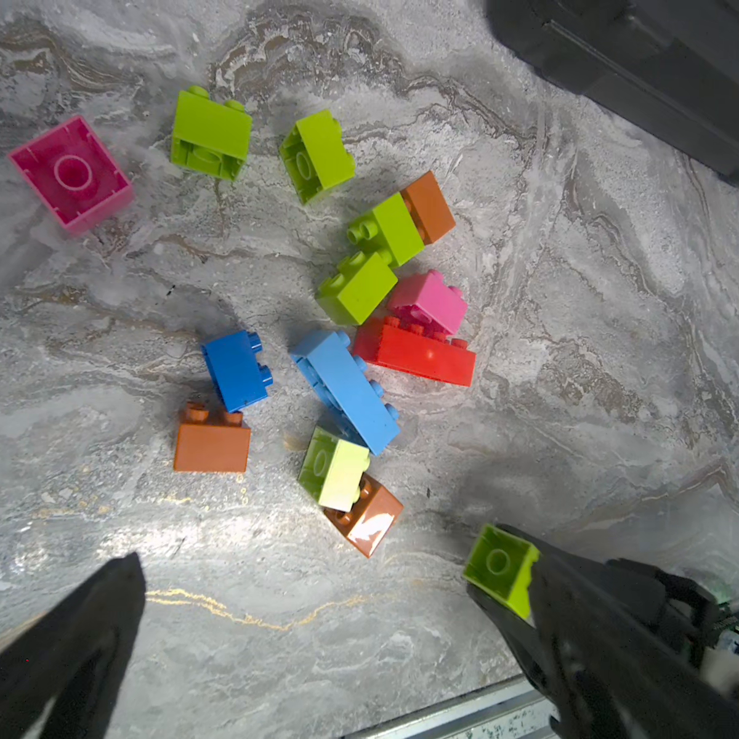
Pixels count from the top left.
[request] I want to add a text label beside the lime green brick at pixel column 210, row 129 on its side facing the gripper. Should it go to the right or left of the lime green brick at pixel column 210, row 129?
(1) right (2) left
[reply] 1
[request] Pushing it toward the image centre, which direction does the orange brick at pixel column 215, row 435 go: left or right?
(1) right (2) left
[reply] 1
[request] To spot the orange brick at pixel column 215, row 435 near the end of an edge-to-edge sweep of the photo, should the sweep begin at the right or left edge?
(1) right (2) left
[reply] 1
